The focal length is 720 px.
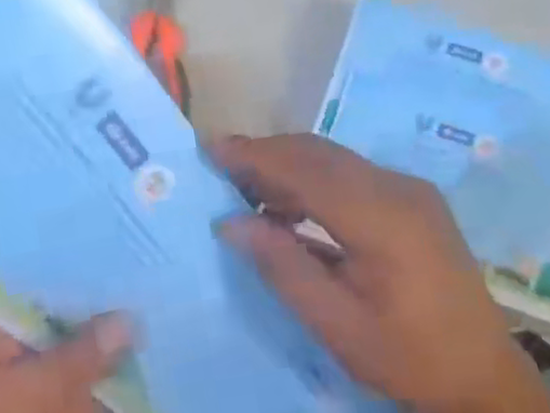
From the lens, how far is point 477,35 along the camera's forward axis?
502mm

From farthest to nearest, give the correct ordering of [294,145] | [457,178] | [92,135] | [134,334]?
1. [457,178]
2. [134,334]
3. [294,145]
4. [92,135]

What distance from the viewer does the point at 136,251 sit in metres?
0.27

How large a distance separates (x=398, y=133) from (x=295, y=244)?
9.28 inches

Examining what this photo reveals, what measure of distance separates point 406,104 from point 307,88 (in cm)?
8.3

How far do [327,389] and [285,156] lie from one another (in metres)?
0.13

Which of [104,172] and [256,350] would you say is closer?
[104,172]

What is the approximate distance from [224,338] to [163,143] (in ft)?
0.33

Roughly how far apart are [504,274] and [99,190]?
0.32 meters

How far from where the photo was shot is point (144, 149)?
25.4 centimetres

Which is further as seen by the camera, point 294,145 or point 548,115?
point 548,115

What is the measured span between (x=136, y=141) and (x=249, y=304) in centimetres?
9.0

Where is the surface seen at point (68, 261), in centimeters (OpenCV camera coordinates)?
(-7.9, 2.1, 27.2)

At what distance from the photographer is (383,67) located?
1.618 feet

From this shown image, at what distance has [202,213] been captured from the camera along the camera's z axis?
0.904 feet

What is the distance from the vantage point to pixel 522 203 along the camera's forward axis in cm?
49.5

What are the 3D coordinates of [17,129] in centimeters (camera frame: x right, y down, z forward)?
(-8.5, -2.5, 22.9)

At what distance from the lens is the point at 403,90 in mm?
491

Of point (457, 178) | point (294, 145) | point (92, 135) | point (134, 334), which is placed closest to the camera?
point (92, 135)

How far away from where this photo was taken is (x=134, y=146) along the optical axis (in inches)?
9.90

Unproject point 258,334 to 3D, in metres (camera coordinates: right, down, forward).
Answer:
(-0.008, 0.055, 0.316)

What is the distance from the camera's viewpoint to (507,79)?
0.50 metres

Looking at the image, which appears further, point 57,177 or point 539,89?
point 539,89
